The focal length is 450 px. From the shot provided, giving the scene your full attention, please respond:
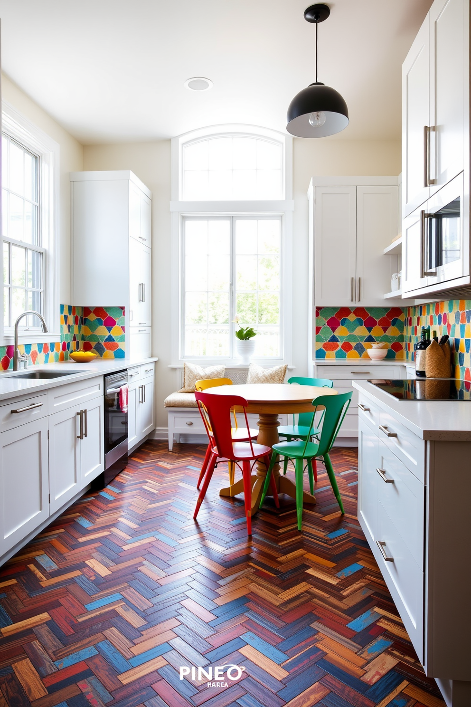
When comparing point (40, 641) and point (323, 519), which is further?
point (323, 519)

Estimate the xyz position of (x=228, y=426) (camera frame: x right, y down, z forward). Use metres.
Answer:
(-0.04, 0.42, 2.57)

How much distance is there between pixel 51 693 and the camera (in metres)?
1.48

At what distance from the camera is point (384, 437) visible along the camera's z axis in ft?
6.50

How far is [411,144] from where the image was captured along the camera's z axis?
8.32 ft

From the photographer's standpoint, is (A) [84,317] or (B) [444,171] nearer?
(B) [444,171]

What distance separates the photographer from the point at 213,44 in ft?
10.6

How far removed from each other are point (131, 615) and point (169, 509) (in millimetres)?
1120

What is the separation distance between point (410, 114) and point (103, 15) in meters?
2.02

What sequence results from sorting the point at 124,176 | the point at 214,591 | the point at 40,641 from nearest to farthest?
the point at 40,641 → the point at 214,591 → the point at 124,176

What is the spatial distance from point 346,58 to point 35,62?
232 cm

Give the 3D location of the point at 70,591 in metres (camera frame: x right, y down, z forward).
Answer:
(-0.76, 1.10, 2.07)

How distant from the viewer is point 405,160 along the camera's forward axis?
268cm

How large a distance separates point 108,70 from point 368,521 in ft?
12.2

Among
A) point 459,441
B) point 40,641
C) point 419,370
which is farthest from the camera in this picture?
point 419,370

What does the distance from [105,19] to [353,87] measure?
2047 mm

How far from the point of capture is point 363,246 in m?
4.52

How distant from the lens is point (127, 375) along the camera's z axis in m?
3.99

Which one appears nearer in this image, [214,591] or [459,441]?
[459,441]

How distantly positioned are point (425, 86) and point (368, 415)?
1.71m

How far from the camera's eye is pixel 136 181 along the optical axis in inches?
177

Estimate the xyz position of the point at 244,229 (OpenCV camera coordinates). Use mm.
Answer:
(105, -1408, 5078)

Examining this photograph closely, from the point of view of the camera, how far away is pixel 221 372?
4.75 metres
